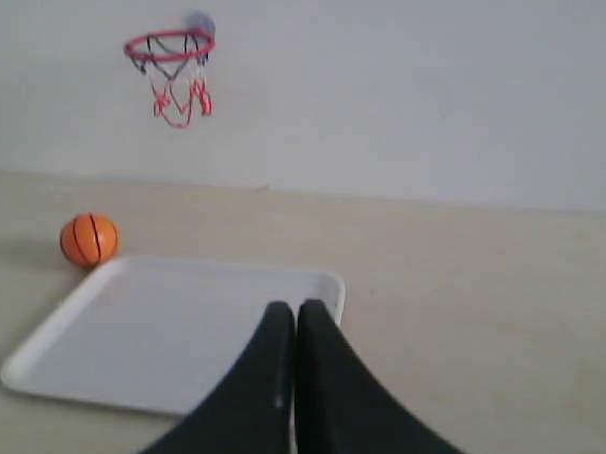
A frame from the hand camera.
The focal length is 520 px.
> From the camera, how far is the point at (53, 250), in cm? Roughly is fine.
approx. 62 cm
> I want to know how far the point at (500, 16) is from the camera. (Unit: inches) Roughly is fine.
approx. 23 in
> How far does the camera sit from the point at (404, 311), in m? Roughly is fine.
approx. 0.49 m
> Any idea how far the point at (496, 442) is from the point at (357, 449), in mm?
approx. 345 mm
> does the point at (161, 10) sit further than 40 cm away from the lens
yes
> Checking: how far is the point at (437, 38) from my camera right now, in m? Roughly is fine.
approx. 0.60 m
